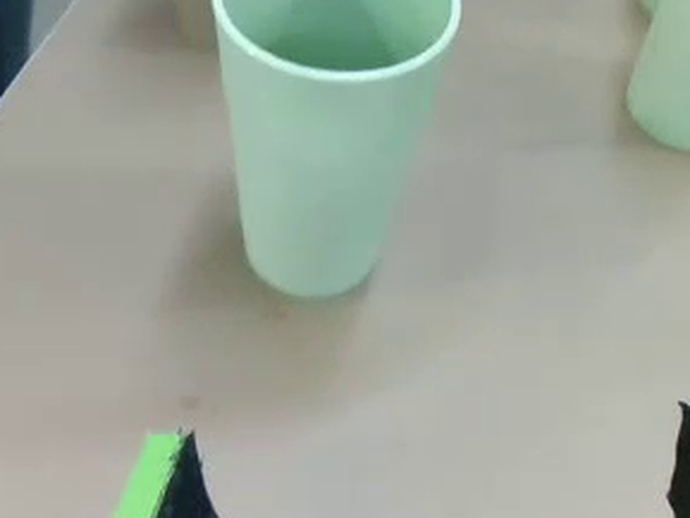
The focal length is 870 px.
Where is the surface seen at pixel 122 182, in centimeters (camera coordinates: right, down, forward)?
(-11.6, -3.9, 44.2)

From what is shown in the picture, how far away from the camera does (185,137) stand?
46.3 centimetres

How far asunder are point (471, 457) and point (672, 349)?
121 millimetres

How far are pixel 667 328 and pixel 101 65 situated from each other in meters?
0.348

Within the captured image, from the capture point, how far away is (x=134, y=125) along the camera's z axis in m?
0.464

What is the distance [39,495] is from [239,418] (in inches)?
3.72

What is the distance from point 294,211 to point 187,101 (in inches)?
6.29

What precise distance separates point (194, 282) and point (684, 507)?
1.029 ft

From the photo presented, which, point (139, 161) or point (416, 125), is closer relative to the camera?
point (416, 125)

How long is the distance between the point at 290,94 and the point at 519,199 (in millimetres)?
209

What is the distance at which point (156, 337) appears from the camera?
39.5 centimetres

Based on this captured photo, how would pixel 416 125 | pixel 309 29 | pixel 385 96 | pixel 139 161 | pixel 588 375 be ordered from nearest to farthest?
pixel 385 96, pixel 416 125, pixel 309 29, pixel 588 375, pixel 139 161

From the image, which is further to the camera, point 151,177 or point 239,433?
point 151,177

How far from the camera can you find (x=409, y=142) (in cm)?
32.6

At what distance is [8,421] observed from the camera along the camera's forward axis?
0.364 m

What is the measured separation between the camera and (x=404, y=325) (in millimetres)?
411

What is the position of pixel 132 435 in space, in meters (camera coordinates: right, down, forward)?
(-0.093, 0.078, 0.367)

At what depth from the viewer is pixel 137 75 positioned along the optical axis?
0.484 metres

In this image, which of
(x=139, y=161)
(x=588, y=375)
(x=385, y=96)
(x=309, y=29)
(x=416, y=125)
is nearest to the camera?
(x=385, y=96)

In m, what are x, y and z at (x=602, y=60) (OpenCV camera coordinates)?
(0.164, -0.124, 0.524)

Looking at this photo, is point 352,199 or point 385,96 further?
point 352,199

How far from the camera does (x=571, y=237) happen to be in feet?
1.468

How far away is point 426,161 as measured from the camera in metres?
0.467
